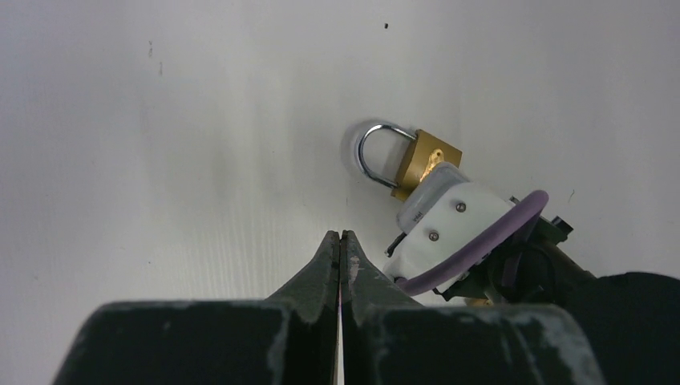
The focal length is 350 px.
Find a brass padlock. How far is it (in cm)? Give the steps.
Location: (431, 151)
Opposite edges: (390, 187), (421, 130)
Size in the image = sqrt((421 - 390)^2 + (187 - 130)^2) = 65 px
Real size: about 6.0 cm
Distance = focal length * real size / size in the image = 350 * 6.0 / 65 = 32.3 cm
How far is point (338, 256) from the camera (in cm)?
11.2
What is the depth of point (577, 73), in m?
0.37
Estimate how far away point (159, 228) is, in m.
0.28
